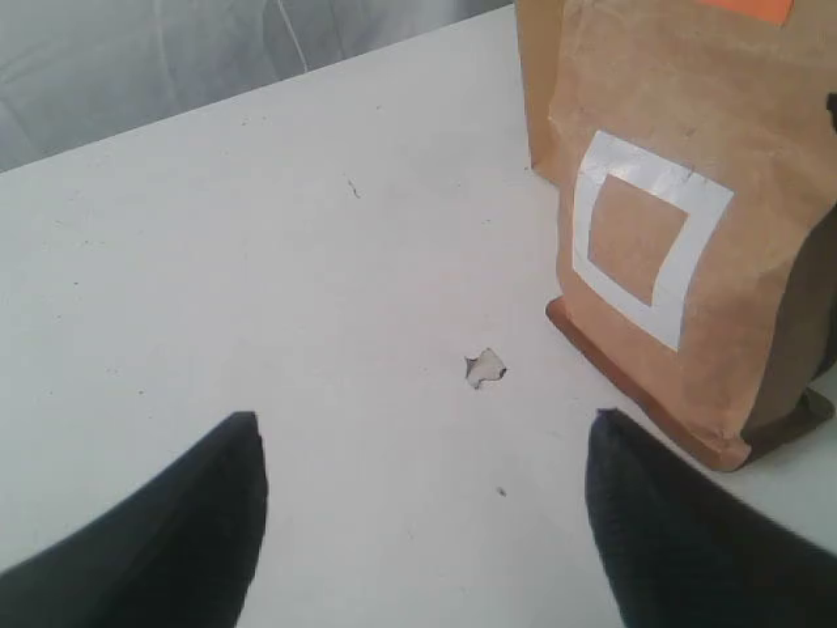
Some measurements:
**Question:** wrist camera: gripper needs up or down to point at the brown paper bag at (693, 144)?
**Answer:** Shift up, then it points at the brown paper bag at (693, 144).

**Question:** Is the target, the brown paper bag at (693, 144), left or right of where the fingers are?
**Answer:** That's right.

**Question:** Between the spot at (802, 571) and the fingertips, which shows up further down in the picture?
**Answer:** The spot at (802, 571) is further down in the picture.

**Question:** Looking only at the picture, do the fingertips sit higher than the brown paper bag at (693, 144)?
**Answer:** No.

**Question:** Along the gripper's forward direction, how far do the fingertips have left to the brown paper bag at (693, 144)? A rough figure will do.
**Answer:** 121 millimetres.

